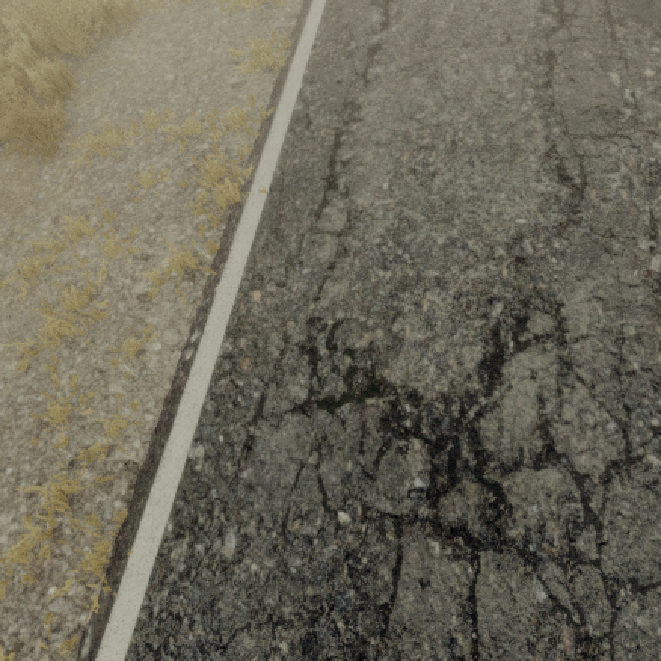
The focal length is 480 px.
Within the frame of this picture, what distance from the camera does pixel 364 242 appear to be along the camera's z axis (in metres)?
3.48

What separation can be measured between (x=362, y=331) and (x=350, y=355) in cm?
18

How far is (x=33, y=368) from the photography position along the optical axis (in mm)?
3807

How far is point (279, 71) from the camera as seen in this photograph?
4689mm

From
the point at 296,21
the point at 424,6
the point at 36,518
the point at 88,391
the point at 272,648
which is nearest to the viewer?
the point at 272,648

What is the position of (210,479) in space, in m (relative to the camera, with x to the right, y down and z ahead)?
(-0.69, 0.86, 3.03)

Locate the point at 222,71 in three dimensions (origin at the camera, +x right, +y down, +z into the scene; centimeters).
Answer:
(-114, -277, 498)

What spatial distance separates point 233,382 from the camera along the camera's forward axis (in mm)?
3261

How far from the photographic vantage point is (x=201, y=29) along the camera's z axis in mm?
5395

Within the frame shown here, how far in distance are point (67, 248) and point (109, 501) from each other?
7.30 feet

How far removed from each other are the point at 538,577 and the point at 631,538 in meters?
0.51

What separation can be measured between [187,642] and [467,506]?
5.17ft

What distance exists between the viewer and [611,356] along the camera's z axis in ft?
9.03

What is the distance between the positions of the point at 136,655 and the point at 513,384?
245cm

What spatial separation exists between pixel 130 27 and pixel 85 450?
5038 mm

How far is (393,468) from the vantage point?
279cm

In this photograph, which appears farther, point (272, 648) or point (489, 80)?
point (489, 80)

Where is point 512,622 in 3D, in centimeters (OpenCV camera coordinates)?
(87, 136, 237)

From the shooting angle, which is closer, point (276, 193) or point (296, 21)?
point (276, 193)

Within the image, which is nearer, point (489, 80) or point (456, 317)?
point (456, 317)

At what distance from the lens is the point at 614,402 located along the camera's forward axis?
8.70 ft

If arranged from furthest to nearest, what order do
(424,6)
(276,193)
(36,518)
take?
(424,6)
(276,193)
(36,518)

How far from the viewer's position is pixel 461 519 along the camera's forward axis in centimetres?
260
